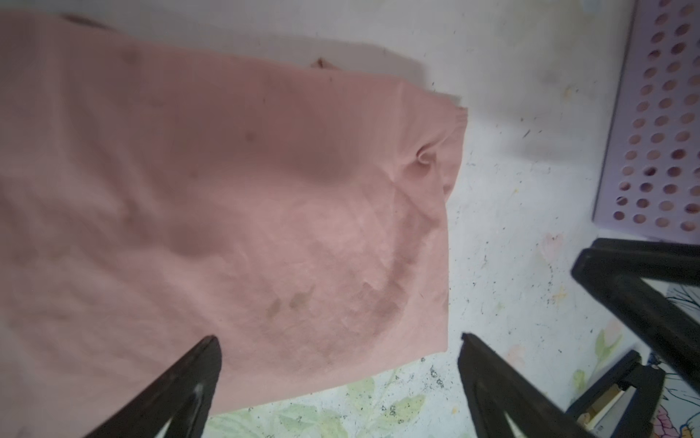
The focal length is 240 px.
Out of the cloth at 227,208 and the spot at pixel 448,16, closest to the camera is the cloth at 227,208.
The estimated depth of the spot at pixel 396,287 from the camera is 15.9 centimetres.
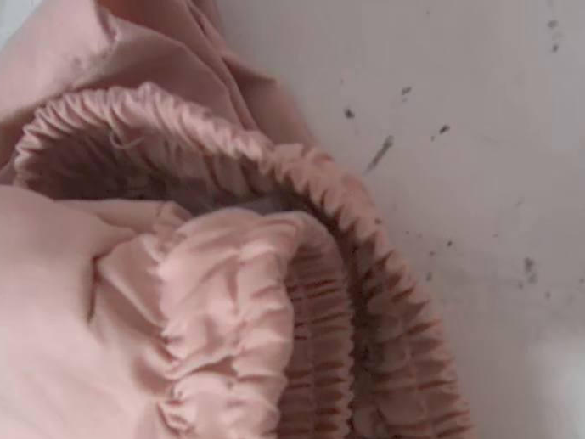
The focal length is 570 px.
Out of the spot at pixel 429,189 and the spot at pixel 552,411, closest to the camera is the spot at pixel 552,411.
The estimated depth of the spot at pixel 458,256 from the camera is 14.7 centimetres.
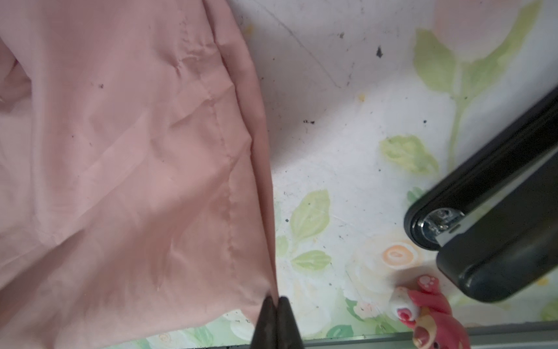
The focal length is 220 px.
Out of the black stapler at 511,214 and the spot at pixel 425,258, closest to the camera is the black stapler at 511,214.
The estimated depth of the spot at pixel 203,59 from the camera is 15.9 centimetres.
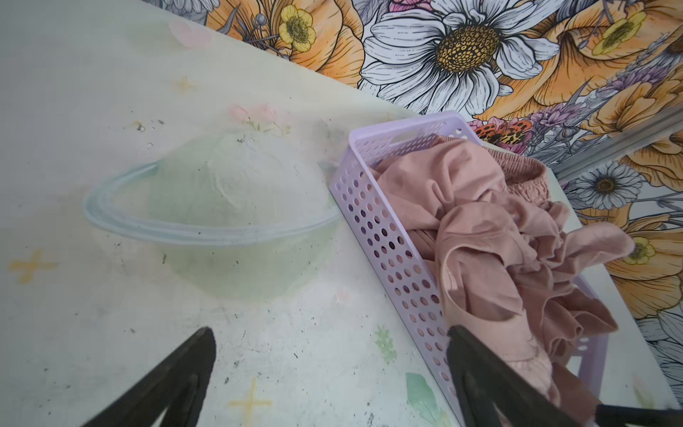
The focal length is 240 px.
Out of the spot at pixel 305,353 and the gathered waistband at 524,173, closest to the camera is the spot at pixel 305,353.
The estimated depth of the spot at pixel 69,183 from the camera is 20.3 centimetres.
